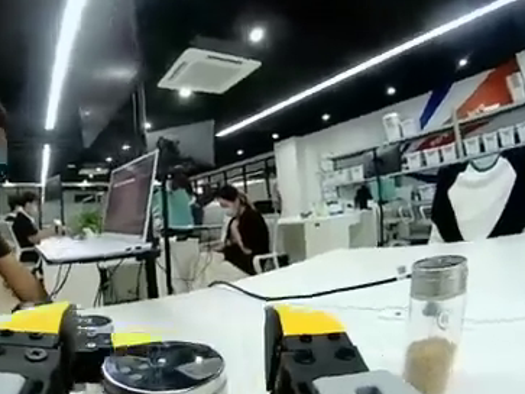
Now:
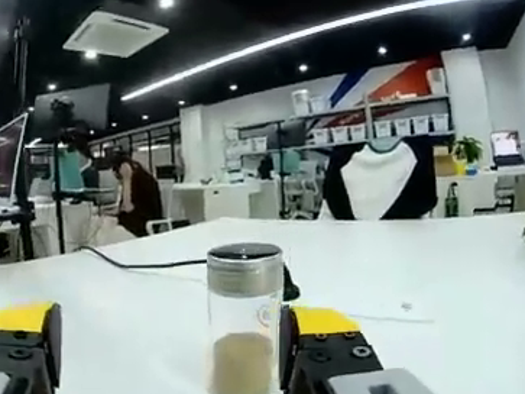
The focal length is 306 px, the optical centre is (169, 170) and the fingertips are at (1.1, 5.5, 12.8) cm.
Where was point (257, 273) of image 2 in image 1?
[451, 278]
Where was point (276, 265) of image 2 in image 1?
[464, 271]
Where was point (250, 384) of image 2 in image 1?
[432, 381]
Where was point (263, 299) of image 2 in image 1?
[453, 301]
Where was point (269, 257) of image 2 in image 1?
[459, 264]
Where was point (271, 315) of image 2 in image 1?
[449, 317]
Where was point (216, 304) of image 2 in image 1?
[413, 311]
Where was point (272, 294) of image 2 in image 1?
[463, 296]
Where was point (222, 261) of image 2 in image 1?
[423, 271]
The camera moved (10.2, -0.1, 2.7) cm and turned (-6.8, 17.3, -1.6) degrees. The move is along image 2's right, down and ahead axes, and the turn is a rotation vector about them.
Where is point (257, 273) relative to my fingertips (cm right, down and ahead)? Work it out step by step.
Same point in image 1: (451, 278)
Lens distortion: too large to triangulate
Depth by eye ≈ 17.9 cm
Right of the camera ≈ 5.5 cm
Down from the camera ≈ 6.4 cm
Offset = (right, down, depth) - fingertips = (5.5, 6.4, 17.9) - (1.1, 5.5, 12.8) = (4.4, 0.9, 5.1) cm
Would closing now pinch that exact spot? no
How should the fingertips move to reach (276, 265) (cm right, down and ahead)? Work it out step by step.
Same point in image 1: (464, 271)
Lens distortion: too large to triangulate
Depth by eye ≈ 18.4 cm
Right of the camera ≈ 7.0 cm
Down from the camera ≈ 6.2 cm
Offset = (right, down, depth) - fingertips = (7.0, 6.2, 18.4) - (1.1, 5.5, 12.8) = (5.9, 0.7, 5.6) cm
Would closing now pinch that exact spot? no
